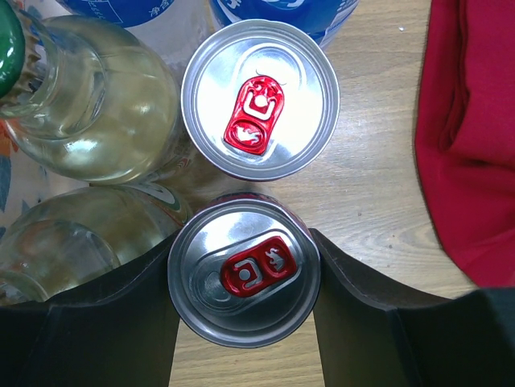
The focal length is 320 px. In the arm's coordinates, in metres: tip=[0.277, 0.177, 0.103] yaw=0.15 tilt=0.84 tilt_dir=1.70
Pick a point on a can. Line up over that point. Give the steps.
Can: at (260, 98)
Spot straight below the gripper: (246, 237)
Offset right in the image ≈ 0.006 m
Offset up in the image ≈ 0.052 m
Image right, in the arm's axes = (cos(yaw), sin(yaw)) = (cos(0.15), sin(0.15)) = (0.989, 0.149)
Image up, in the arm's axes = (-sin(yaw), cos(yaw)) = (-0.149, 0.989)
Move = offset right × image right + offset up × image up = 0.006 × (0.989, 0.149) + 0.052 × (-0.149, 0.989) = (-0.002, 0.052) m
Target = tip + move = (0.277, 0.177) + (-0.002, 0.052) = (0.275, 0.229) m
Distance to move = √((-0.002)² + 0.052²) = 0.052 m
Already lined up (within 0.02 m)? 0.052 ≥ 0.02, so no
